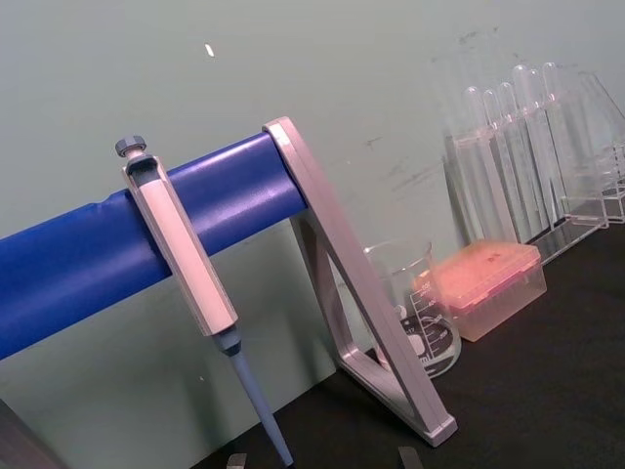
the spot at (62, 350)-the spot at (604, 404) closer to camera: spot at (604, 404)
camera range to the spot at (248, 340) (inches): 18
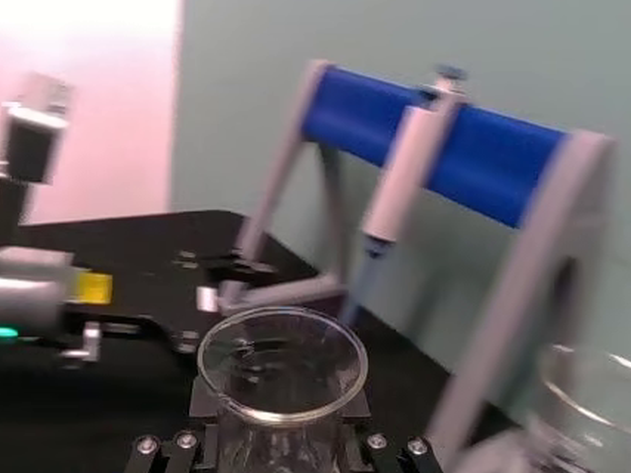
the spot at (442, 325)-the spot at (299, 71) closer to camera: spot at (442, 325)
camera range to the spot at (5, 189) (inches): 11
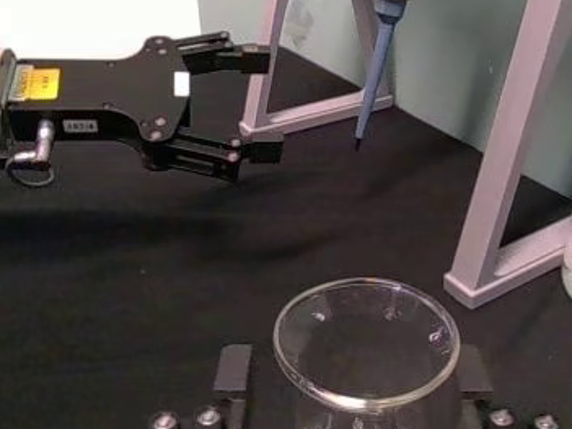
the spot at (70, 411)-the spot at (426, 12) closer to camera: spot at (70, 411)
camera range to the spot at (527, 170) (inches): 20
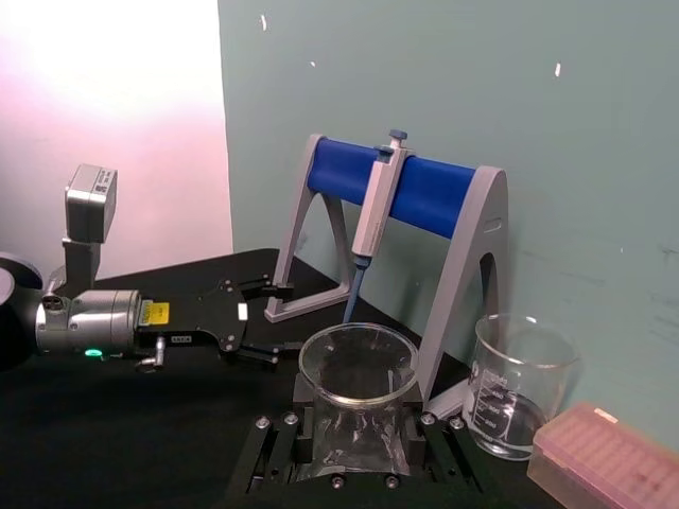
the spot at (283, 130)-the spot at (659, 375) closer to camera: spot at (659, 375)
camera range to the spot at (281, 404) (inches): 18
